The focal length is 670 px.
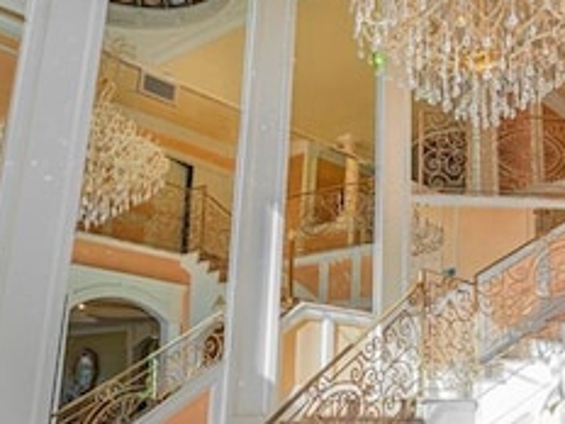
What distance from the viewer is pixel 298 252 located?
612cm

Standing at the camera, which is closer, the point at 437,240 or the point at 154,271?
the point at 154,271

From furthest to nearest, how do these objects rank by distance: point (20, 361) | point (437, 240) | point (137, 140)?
point (437, 240), point (137, 140), point (20, 361)

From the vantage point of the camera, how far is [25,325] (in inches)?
163

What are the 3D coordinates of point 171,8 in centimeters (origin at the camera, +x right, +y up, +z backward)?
(-78, 154, -532)

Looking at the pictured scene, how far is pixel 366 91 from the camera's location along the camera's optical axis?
6746 mm

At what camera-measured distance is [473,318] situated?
585 centimetres

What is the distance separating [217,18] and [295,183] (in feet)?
4.95

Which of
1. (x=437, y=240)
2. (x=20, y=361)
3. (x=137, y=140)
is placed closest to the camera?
(x=20, y=361)

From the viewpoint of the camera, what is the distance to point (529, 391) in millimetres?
5370

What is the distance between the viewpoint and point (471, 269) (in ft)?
29.4

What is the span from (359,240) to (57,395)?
3.12 m

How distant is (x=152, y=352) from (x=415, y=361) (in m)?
2.07

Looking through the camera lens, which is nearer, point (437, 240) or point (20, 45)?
point (20, 45)

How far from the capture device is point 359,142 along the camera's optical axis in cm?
661

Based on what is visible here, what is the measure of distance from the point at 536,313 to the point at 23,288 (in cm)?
462

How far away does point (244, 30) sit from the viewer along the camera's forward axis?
5.69 m

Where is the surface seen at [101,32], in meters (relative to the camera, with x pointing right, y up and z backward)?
(-1.13, 1.18, -4.72)

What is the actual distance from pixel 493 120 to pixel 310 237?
209 cm

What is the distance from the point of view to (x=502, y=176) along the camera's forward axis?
34.2 ft

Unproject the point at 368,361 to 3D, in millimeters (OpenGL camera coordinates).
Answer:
(693, -1143, -5070)

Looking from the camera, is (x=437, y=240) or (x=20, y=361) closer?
(x=20, y=361)

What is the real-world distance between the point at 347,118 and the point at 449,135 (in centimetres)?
332
